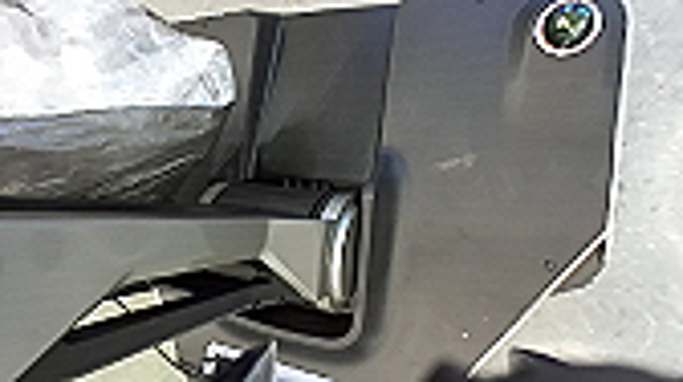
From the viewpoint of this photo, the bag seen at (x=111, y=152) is 27.5 cm away.
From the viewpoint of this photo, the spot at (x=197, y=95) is 29.7 cm away.
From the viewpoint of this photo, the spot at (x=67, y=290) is 15.2 cm away.
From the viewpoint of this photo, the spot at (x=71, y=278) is 15.3 cm away.
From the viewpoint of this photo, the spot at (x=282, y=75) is 52.0 cm away.
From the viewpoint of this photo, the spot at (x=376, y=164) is 40.6 cm away.
